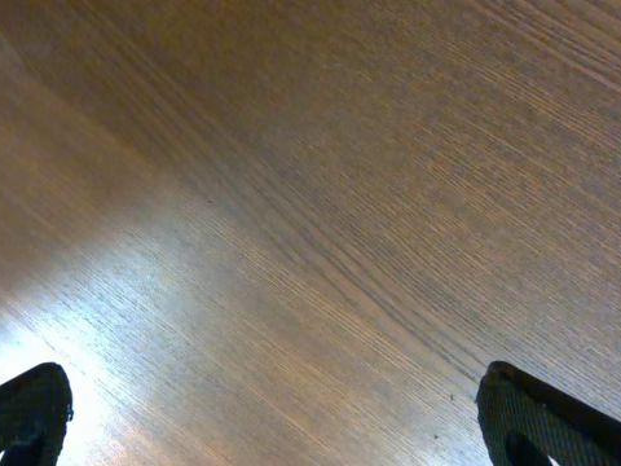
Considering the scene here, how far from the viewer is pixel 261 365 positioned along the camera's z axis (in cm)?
29.4

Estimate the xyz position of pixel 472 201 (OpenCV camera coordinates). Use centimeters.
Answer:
(8.8, -1.7, 23.5)

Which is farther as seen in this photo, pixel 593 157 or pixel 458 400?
pixel 458 400

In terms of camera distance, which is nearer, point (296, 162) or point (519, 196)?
point (519, 196)

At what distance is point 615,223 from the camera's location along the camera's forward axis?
221mm

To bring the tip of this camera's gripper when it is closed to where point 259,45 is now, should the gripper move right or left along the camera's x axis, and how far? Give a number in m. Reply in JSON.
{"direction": "left", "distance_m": 0.022}

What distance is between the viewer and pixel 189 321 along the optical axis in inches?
11.92

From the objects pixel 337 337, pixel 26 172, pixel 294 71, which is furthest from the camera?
pixel 26 172

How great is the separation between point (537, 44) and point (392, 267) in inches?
5.32

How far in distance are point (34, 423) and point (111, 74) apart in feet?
0.846

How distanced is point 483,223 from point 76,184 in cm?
27.9

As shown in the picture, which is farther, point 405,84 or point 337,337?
point 337,337

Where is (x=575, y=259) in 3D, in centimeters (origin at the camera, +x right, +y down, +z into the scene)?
(13.8, 1.4, 22.9)

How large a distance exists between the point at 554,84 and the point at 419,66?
2.56 inches

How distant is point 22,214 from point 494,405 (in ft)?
1.189

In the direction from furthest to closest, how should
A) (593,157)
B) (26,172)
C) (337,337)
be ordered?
1. (26,172)
2. (337,337)
3. (593,157)

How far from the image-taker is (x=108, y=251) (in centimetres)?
30.8

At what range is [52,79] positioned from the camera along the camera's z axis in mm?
288

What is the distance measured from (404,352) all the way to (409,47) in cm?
17.7

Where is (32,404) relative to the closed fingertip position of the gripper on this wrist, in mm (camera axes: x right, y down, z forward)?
(-46, -1, -18)

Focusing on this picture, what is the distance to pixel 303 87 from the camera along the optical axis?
24.5 centimetres

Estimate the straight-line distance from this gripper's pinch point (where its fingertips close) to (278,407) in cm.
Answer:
22.3

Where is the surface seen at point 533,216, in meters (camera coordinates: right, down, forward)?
(0.117, -0.008, 0.229)

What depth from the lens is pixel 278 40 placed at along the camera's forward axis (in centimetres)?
24.2

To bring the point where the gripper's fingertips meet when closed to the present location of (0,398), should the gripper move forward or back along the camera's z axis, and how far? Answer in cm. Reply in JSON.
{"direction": "back", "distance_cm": 2.5}

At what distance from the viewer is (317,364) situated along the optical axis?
11.11 inches

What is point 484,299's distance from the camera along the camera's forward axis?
0.803 ft
